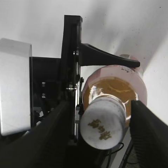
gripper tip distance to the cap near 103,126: 1.5 cm
